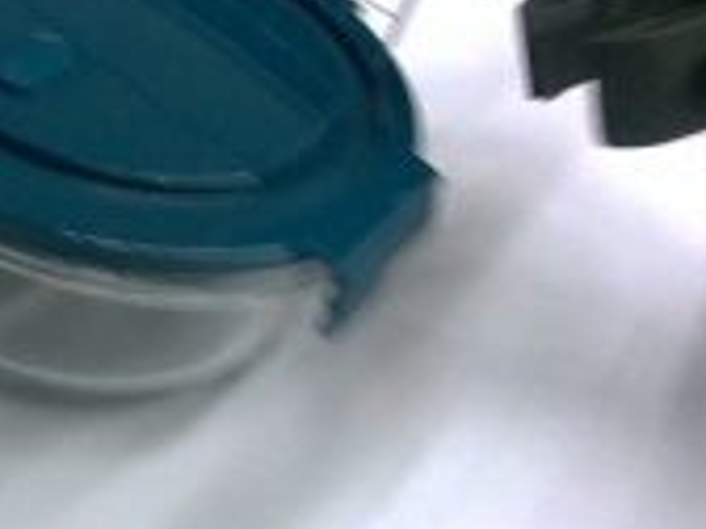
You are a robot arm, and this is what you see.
camera to the surface at (39, 52) distance pls

19.2 centimeters

camera to the surface at (31, 228) distance pls

15.7 centimeters

camera to the surface at (254, 199) distance pls

18.7 centimeters

camera to the surface at (628, 136) distance pls

19.2 centimeters

camera to the surface at (27, 476) distance pls

20.8 centimeters

camera to the surface at (670, 333) distance pls

35.9 centimeters

Measure the surface at (27, 476) to the surface at (670, 333), straight line.

24.7 centimeters

Looking at this photo, what's the depth of the surface at (111, 254)?

16.3 centimeters

